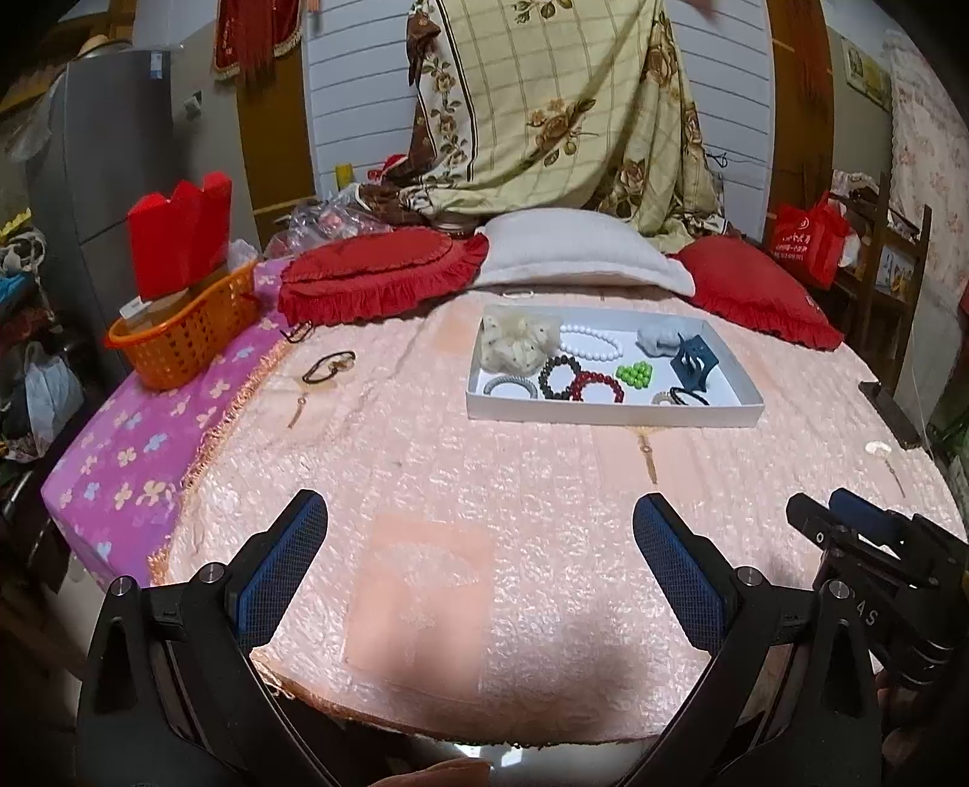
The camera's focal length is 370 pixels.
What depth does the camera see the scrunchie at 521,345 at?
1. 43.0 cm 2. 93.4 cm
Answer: 1.
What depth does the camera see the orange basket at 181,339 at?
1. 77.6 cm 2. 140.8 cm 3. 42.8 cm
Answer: 3.
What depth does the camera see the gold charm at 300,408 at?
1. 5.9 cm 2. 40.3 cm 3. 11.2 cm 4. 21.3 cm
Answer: 2.
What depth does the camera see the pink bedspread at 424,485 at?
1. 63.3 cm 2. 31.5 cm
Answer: 2.
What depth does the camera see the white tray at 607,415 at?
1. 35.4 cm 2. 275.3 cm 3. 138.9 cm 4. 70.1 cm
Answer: 1.
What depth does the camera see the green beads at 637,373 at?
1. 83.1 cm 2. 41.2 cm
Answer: 2.
